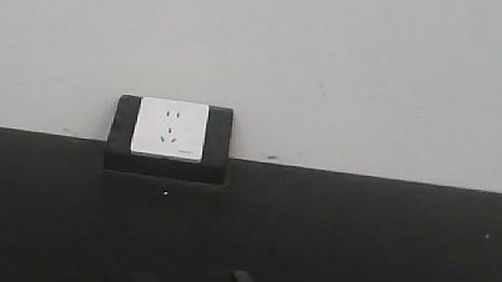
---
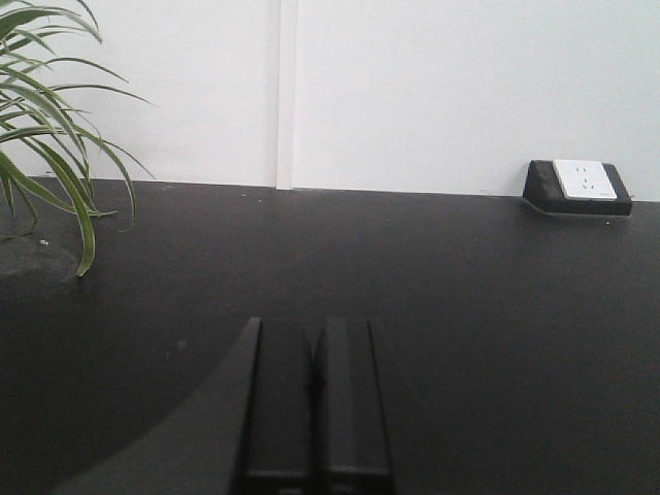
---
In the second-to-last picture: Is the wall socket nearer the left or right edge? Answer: left
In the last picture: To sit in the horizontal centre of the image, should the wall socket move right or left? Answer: left
